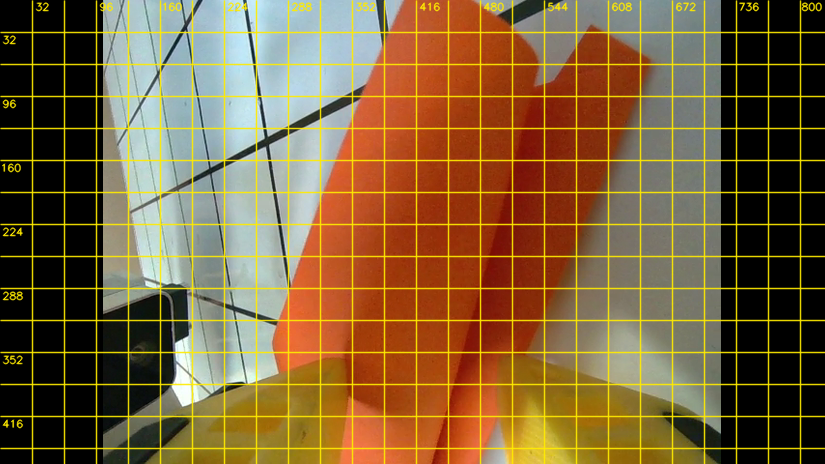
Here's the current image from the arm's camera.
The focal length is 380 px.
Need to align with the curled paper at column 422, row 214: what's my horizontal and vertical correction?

right 0.0 inches; up 1.7 inches

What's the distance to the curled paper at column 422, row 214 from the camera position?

roughly 3.0 inches

